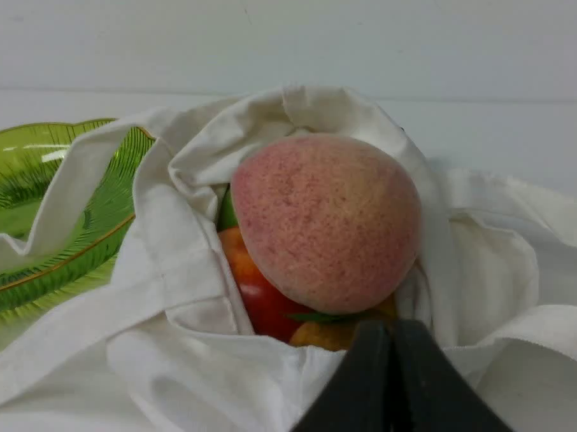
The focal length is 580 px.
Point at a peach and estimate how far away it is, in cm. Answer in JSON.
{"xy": [325, 222], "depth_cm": 22.2}
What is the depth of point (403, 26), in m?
0.558
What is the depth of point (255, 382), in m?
0.249
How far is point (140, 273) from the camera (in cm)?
27.2
